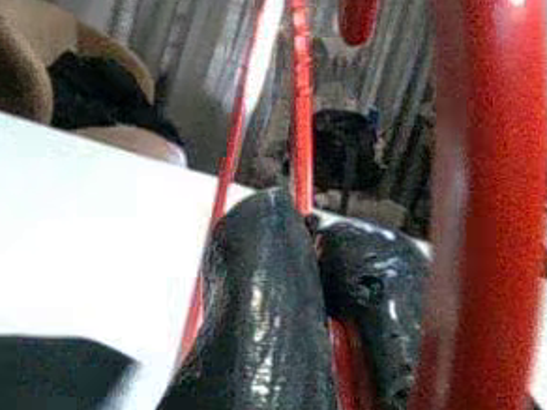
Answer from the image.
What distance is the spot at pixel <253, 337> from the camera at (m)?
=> In camera coordinates, the spot at pixel <253, 337> has a depth of 0.065 meters.
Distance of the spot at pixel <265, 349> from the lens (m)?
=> The distance from the camera to the spot at pixel <265, 349> is 0.065 meters.
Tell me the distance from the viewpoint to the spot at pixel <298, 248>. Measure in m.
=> The spot at pixel <298, 248> lies at roughly 0.076 meters from the camera.
